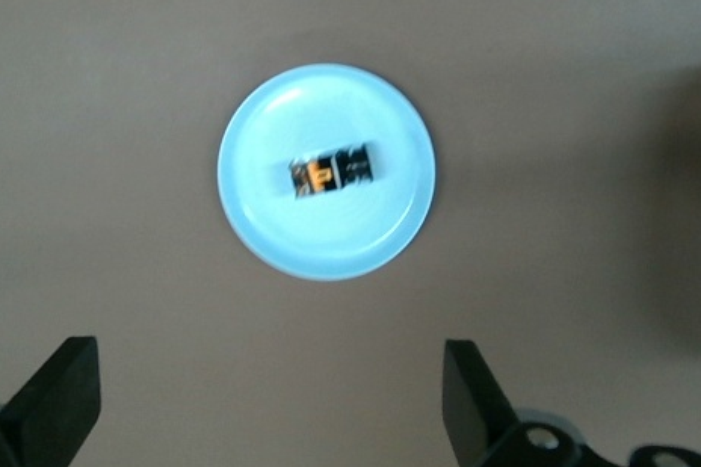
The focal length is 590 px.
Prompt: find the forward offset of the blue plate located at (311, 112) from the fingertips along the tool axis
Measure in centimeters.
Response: 34.9 cm

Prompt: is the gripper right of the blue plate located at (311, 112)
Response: no

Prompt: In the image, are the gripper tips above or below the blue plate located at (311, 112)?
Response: below

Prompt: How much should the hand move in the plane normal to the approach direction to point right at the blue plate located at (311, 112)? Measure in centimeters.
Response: 1.3 cm to the right / 6.4 cm up

